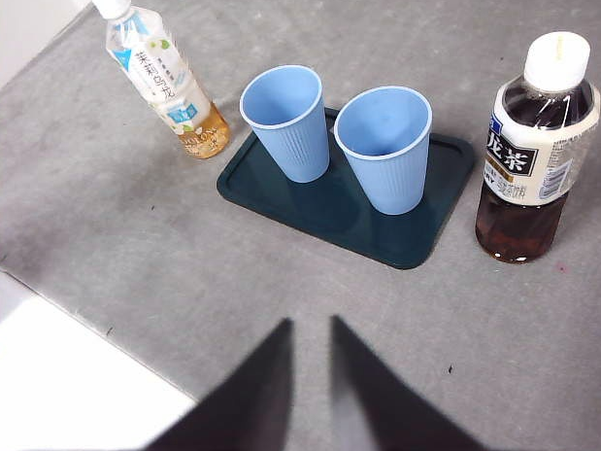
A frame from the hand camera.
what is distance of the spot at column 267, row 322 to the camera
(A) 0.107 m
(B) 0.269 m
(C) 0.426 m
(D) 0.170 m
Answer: (C) 0.426 m
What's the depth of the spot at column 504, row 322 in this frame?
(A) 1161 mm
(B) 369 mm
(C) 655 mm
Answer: (B) 369 mm
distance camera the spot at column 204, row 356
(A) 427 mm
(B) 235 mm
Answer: (A) 427 mm
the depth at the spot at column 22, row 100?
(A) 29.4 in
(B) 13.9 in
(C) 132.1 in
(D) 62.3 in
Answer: (A) 29.4 in
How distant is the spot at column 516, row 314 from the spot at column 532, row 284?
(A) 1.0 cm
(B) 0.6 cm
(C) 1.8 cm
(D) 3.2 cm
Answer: (D) 3.2 cm
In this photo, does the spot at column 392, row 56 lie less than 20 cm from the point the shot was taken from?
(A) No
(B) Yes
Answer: (A) No
